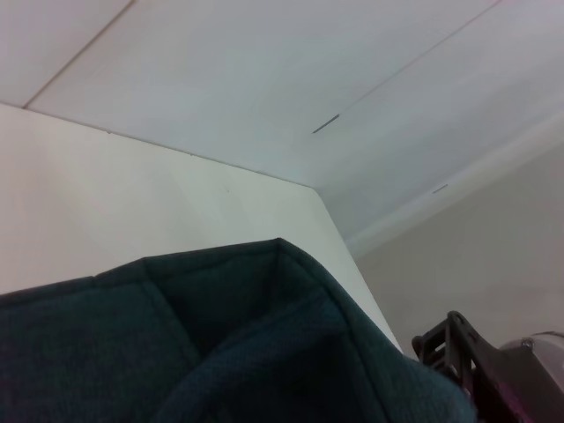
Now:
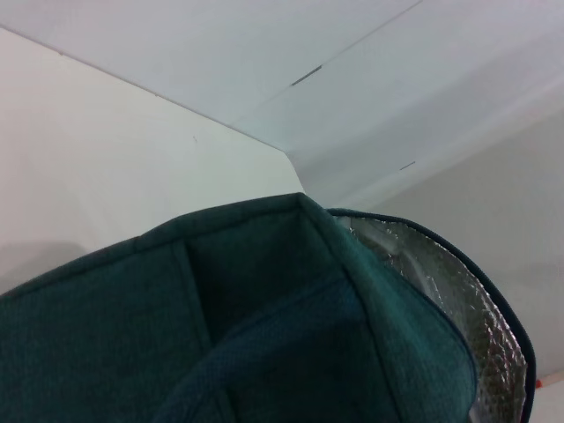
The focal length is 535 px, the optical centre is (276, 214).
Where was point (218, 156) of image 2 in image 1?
[249, 200]
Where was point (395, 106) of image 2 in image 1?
[415, 140]
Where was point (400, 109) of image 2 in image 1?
[421, 142]
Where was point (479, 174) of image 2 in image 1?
[513, 193]
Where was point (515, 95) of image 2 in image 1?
[538, 119]
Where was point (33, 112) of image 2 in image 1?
[90, 185]
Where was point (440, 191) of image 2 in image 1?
[474, 211]
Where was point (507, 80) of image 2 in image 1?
[526, 107]
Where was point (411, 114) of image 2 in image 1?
[433, 145]
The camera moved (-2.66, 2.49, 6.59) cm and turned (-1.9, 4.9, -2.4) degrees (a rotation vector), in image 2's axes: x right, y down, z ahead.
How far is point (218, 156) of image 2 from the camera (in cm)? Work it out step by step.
Same point in image 1: (249, 200)
Lens distortion: small
Corrected for the turn = (249, 200) rotated by (1.9, -4.9, 2.4) degrees = (204, 180)
Parallax in y = 180 - 156 = 24 px
Pixels from centre = 180 - 214 = -34 px
Depth = (focal length * move down - pixels from centre * move ahead) / parallax = (535 * 2.49 - (-34) * 6.59) / 24 = (1332.15 - (-224.06)) / 24 = 1556.21 / 24 = 64.8 cm
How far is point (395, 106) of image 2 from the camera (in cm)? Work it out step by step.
Same point in image 1: (415, 140)
Lens distortion: small
Corrected for the turn = (415, 140) rotated by (1.9, -4.9, 2.4) degrees = (371, 128)
Parallax in x = 371 - 395 = -24 px
Pixels from centre = 371 - 276 = 95 px
Depth = (focal length * move right - pixels from centre * move ahead) / parallax = (535 * (-2.66) - 95 * 6.59) / (-24) = (-1423.1 - 626.05) / (-24) = -2049.15 / (-24) = 85.4 cm
